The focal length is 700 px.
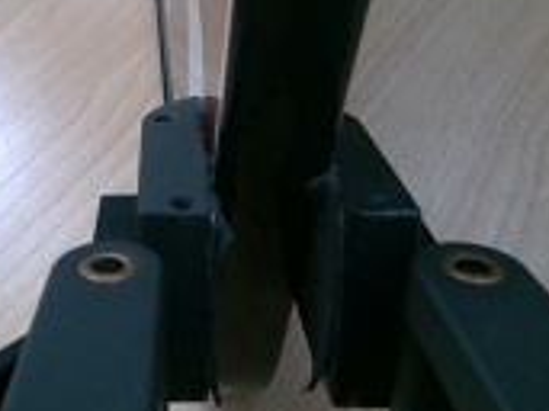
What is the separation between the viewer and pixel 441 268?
0.079 meters

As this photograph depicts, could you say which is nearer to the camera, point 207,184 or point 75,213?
point 207,184

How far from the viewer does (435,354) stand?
7.4 centimetres

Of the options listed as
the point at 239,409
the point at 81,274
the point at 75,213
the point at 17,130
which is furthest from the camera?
the point at 17,130

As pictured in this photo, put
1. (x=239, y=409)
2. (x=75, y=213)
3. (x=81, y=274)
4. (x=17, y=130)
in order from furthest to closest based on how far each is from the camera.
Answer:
1. (x=17, y=130)
2. (x=75, y=213)
3. (x=239, y=409)
4. (x=81, y=274)

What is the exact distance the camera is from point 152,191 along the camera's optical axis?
0.083m

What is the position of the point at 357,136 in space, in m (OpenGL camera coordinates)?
(0.011, 0.010, -0.097)

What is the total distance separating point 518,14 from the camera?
0.188m

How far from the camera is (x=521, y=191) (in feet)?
0.499

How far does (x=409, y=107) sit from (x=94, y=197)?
8.1 centimetres

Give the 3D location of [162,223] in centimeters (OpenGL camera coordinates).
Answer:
(-1.3, -0.2, -7.8)

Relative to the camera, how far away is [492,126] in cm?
16.5

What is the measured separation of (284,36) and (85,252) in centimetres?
3.2

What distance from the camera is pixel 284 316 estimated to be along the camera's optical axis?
9.9 centimetres

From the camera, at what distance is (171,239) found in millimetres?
79

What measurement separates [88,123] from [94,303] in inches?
5.20

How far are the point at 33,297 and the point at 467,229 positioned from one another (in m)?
0.095

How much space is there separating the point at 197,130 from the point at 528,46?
0.373 feet

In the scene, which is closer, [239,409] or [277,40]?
[277,40]

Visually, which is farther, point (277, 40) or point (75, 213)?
point (75, 213)

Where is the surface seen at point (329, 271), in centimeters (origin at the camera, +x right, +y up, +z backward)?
(0.6, -0.8, -8.4)

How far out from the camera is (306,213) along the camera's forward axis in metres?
0.089
